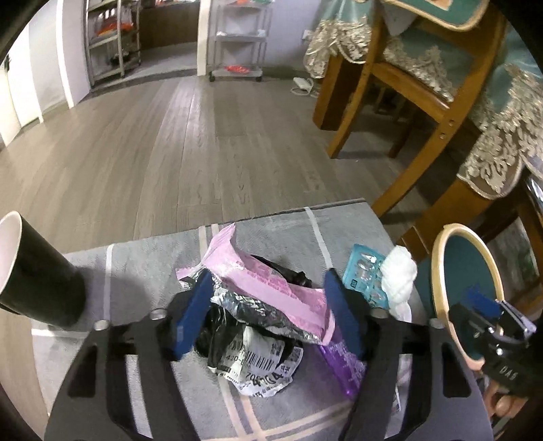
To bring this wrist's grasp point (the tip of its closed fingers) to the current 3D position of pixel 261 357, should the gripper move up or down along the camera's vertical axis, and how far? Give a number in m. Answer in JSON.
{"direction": "down", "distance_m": 0.060}

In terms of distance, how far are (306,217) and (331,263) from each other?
0.208 feet

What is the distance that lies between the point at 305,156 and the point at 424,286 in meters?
0.59

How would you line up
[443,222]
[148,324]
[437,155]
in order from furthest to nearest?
1. [443,222]
2. [437,155]
3. [148,324]

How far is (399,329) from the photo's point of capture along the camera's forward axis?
61 mm

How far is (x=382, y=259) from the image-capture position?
0.729 feet

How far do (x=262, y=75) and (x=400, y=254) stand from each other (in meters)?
1.48

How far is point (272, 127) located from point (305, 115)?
237mm

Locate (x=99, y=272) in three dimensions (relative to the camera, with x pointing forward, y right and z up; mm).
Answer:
(169, -186, -55)

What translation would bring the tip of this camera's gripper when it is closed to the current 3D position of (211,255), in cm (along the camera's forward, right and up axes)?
(1.1, -4.0, 1.1)

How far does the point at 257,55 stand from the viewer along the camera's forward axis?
3.554ft

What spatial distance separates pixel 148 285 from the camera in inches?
6.98

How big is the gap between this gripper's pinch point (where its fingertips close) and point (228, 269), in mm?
27

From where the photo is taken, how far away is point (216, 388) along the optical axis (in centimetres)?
13.6

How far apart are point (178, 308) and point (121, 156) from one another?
77.8 cm

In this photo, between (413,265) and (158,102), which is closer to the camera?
(413,265)

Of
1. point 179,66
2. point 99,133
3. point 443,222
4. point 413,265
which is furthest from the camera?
point 179,66

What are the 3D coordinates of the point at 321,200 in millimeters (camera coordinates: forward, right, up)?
(599, 153, 63)

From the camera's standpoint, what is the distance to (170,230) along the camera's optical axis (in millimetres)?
475

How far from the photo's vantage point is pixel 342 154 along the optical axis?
76.9 cm

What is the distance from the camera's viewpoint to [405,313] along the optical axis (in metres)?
0.18

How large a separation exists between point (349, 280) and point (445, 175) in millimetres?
1239

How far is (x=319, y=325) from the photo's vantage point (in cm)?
12.6

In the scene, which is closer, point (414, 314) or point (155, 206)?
point (414, 314)

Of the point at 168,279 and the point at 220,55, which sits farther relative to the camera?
the point at 220,55

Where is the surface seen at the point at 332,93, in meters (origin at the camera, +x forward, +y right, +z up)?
(0.704, 0.258, 0.521)

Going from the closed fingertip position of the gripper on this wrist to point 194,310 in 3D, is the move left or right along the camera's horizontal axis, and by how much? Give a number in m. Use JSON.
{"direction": "left", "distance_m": 0.032}
